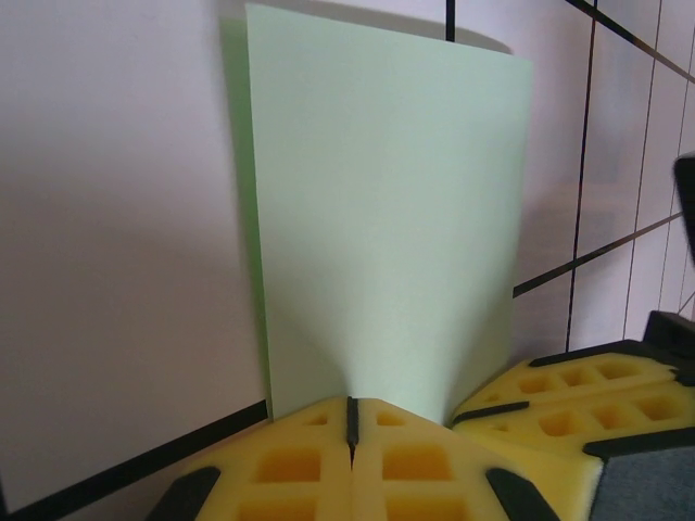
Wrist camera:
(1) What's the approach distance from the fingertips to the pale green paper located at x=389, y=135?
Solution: 2.0 cm
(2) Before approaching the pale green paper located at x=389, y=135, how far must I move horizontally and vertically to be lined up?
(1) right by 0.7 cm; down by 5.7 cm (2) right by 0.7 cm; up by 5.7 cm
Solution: (2)
